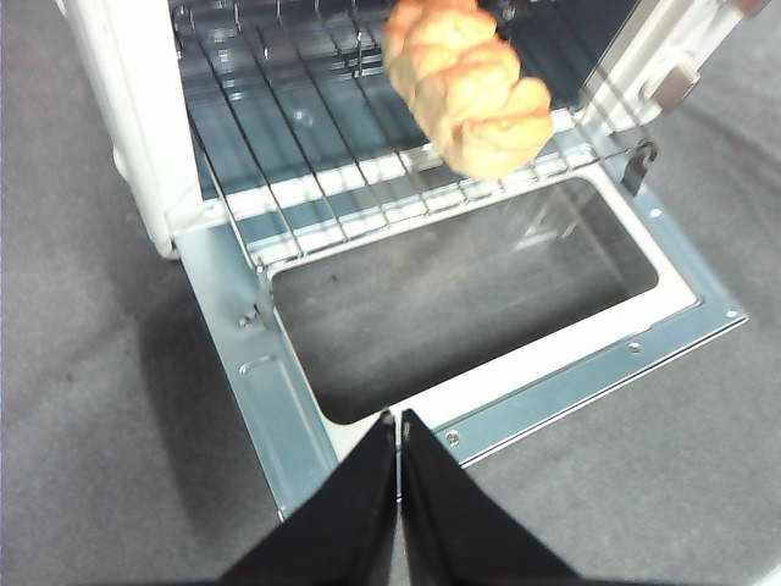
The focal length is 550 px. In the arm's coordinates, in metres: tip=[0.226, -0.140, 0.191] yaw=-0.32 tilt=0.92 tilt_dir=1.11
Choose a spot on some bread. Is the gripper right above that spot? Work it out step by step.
Bread: at (483, 116)
Where the gripper would land: (337, 523)
Error right in the image ~ 0.050 m
Error up in the image ~ 0.164 m
Image right, in the arm's axes = (cos(yaw), sin(yaw)) = (cos(-0.32), sin(-0.32)) = (0.949, -0.315)
Image up, in the arm's axes = (-sin(yaw), cos(yaw)) = (0.315, 0.949)
Move = error right * image right + error up * image up = 0.050 * (0.949, -0.315) + 0.164 * (0.315, 0.949) = (0.099, 0.140) m
Goal = tip + move = (0.226, -0.140) + (0.099, 0.140) = (0.325, 0.000) m
Length of the move = sqrt(0.099**2 + 0.140**2) = 0.171 m
Lined up (within 0.02 m)? 0.171 >= 0.02, so no
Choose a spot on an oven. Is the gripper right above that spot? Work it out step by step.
Oven: at (367, 280)
Where the gripper would land: (337, 523)
Error right in the image ~ 0.010 m
Error up in the image ~ 0.138 m
Image right, in the arm's axes = (cos(yaw), sin(yaw)) = (cos(-0.32), sin(-0.32)) = (0.949, -0.315)
Image up, in the arm's axes = (-sin(yaw), cos(yaw)) = (0.315, 0.949)
Move = error right * image right + error up * image up = 0.010 * (0.949, -0.315) + 0.138 * (0.315, 0.949) = (0.053, 0.128) m
Goal = tip + move = (0.226, -0.140) + (0.053, 0.128) = (0.279, -0.012) m
Length of the move = sqrt(0.053**2 + 0.128**2) = 0.139 m
Lined up (within 0.02 m)? 0.139 >= 0.02, so no
